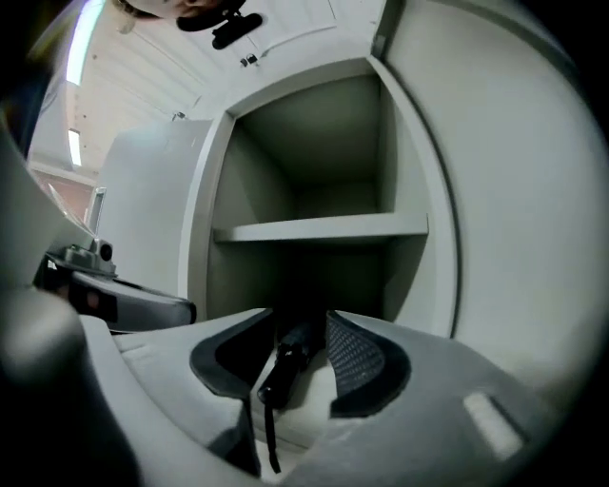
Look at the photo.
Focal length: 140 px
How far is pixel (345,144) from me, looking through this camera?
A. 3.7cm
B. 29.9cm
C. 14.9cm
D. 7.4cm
B
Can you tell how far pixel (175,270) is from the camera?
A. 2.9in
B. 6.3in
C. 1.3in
B
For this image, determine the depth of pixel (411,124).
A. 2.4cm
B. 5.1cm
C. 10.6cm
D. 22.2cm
C
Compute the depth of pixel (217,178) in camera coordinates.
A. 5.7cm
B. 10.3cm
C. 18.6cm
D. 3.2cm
C
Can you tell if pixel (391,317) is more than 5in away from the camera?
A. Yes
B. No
A
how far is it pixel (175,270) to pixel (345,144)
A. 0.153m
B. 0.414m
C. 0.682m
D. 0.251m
B
